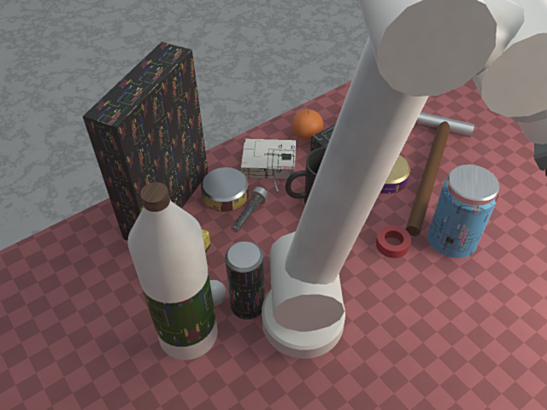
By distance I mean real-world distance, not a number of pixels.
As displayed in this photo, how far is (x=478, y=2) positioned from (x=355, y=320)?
550 millimetres

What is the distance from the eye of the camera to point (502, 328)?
33.35 inches

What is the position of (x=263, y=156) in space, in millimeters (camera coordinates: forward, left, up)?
(1060, 19, 91)

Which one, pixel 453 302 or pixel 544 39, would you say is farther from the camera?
pixel 453 302

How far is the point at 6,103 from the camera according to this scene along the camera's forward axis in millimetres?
2496

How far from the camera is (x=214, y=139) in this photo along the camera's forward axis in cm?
233.0

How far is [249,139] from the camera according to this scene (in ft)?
3.58

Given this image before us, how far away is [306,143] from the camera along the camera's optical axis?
112.5cm

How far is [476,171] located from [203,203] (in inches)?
18.41

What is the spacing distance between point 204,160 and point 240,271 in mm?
335

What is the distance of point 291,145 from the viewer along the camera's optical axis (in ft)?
3.54

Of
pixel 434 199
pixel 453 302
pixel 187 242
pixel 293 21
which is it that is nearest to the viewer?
pixel 187 242

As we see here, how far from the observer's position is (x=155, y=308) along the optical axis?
0.72 meters

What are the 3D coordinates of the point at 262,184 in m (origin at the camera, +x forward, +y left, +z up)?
(1.049, 0.020, 0.038)

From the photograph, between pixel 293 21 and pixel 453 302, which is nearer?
pixel 453 302

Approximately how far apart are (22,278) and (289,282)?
1.533 ft

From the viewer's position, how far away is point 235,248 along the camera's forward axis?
78.3 cm
